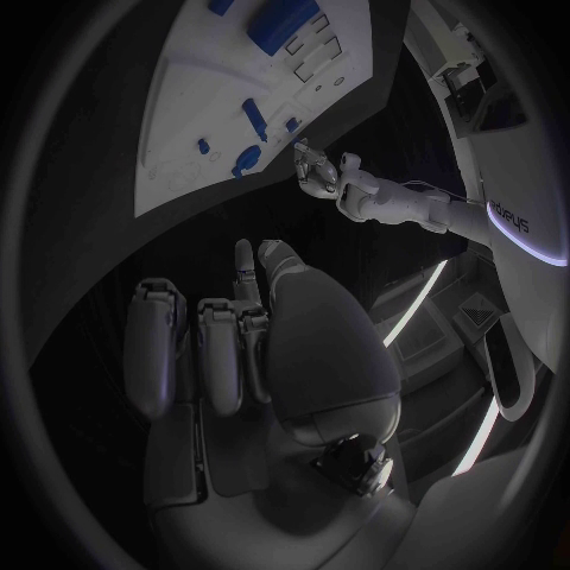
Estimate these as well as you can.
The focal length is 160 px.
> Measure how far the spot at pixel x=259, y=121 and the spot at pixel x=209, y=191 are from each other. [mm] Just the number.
243
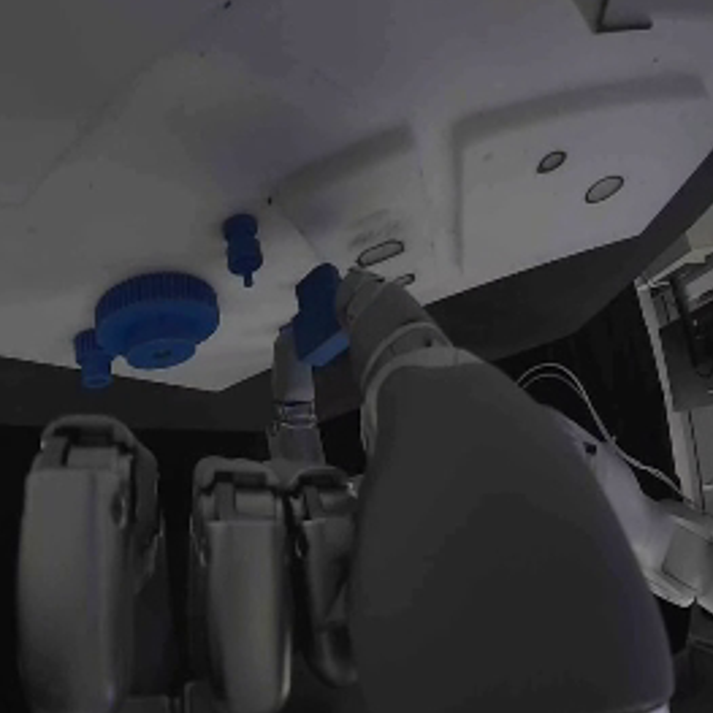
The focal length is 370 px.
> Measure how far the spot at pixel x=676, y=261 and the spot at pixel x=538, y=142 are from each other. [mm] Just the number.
1335
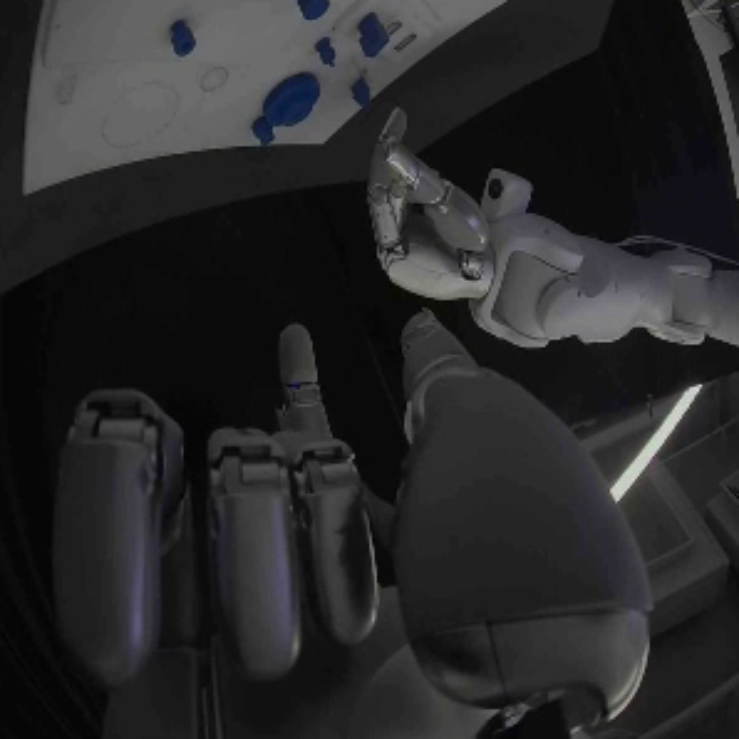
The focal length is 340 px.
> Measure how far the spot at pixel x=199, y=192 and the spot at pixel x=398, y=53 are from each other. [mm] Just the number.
252
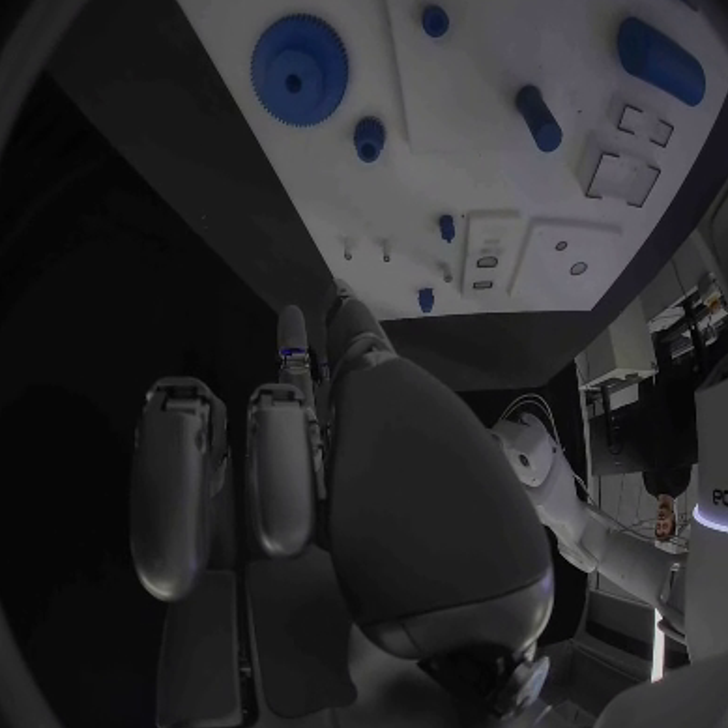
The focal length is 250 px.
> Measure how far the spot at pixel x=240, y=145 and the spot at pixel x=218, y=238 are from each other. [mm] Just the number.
112
